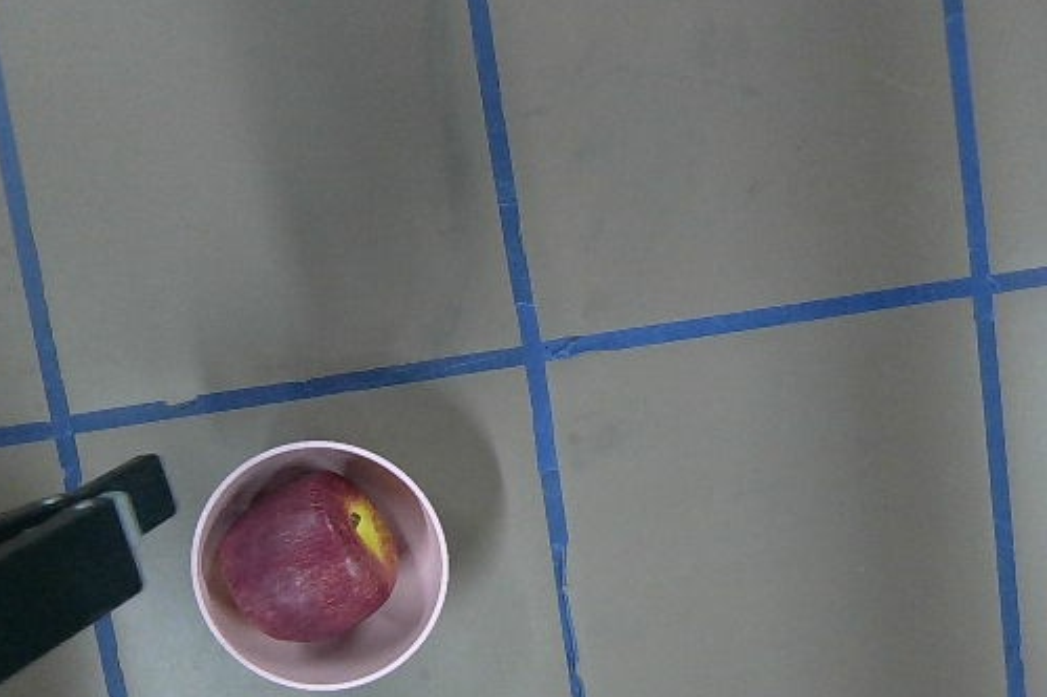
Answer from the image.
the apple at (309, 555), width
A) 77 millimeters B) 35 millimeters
A)
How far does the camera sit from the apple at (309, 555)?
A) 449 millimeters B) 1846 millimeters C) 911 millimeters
A)
